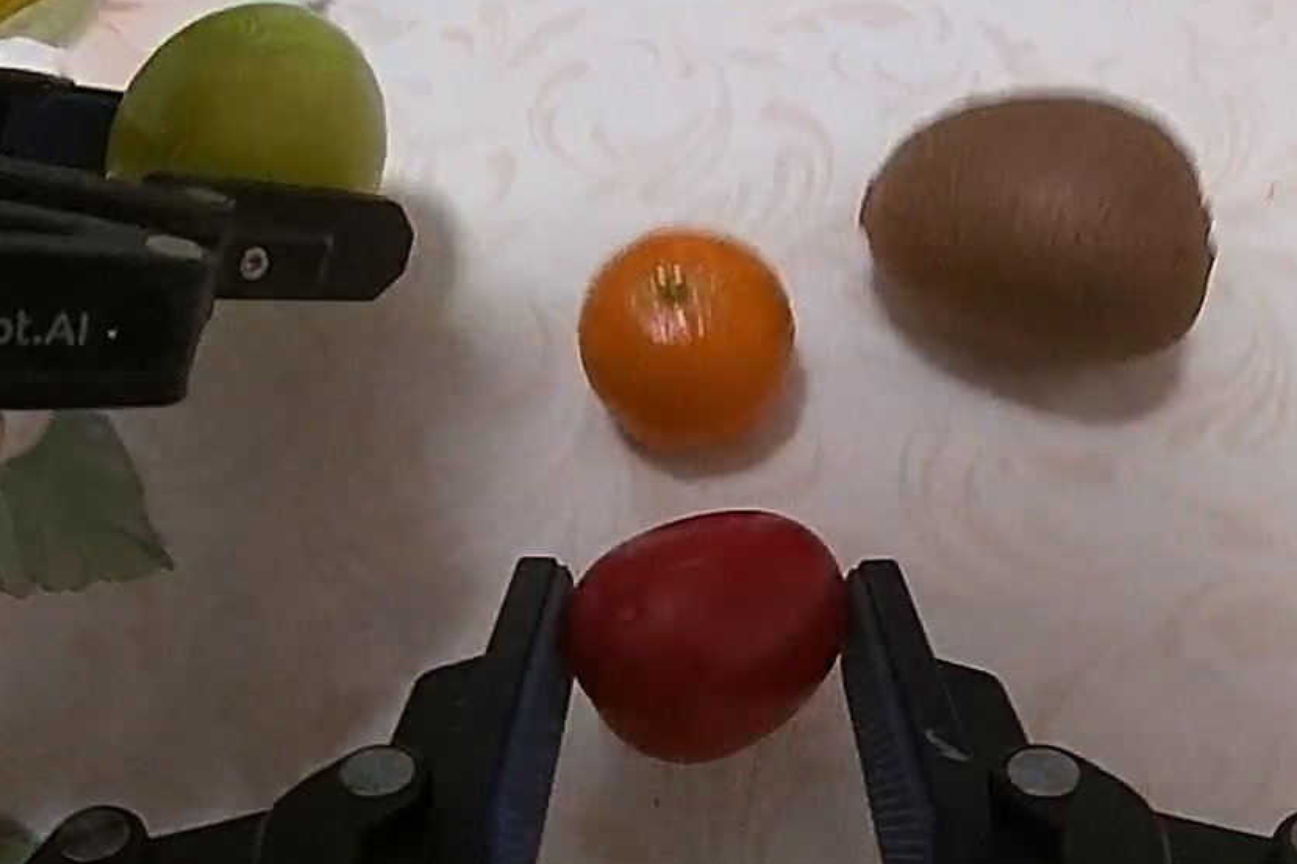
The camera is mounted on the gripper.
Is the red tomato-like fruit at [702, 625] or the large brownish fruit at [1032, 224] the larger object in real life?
The large brownish fruit.
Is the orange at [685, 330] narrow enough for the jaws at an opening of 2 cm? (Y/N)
N.
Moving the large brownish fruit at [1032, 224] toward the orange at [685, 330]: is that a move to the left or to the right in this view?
Left.
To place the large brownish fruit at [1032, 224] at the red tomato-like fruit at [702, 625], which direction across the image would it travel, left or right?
Left.
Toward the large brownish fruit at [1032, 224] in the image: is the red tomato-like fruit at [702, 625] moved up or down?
Up.
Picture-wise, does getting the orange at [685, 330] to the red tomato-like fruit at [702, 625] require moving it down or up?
Down.
